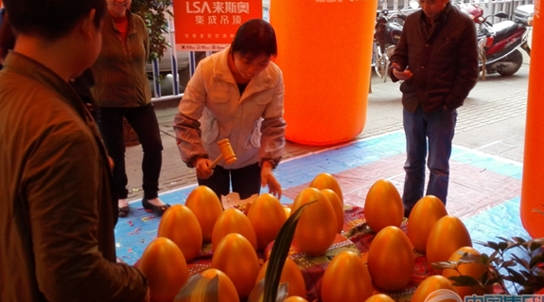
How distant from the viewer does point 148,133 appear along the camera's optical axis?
10.2ft

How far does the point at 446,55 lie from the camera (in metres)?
2.75

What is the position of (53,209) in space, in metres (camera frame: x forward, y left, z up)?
(0.87, 0.34, -0.09)

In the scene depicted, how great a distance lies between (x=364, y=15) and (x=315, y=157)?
3.76 feet

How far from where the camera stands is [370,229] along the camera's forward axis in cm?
164

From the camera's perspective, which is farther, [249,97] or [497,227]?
[497,227]

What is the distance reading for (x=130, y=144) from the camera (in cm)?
445

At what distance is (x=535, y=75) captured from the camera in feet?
7.97

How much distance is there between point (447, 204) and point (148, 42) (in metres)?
1.97

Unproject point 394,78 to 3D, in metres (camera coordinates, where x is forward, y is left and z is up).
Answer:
(2.98, -0.66, 0.39)

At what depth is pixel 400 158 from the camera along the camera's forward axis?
4.12 meters

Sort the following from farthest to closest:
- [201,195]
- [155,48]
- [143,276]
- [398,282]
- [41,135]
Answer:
[155,48]
[201,195]
[398,282]
[143,276]
[41,135]

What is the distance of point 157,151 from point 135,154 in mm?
1170

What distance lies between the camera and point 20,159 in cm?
88

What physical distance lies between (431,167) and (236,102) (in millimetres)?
1265

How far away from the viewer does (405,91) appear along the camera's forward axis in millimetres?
2964

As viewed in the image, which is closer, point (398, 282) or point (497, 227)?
point (398, 282)

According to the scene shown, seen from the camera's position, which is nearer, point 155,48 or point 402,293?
point 402,293

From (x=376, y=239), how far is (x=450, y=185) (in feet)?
7.74

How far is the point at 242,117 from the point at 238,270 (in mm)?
1065

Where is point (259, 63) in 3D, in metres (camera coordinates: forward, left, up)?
(1.93, 0.04, 0.30)

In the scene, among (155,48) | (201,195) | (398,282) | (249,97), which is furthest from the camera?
(155,48)

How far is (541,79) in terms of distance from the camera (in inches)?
94.1
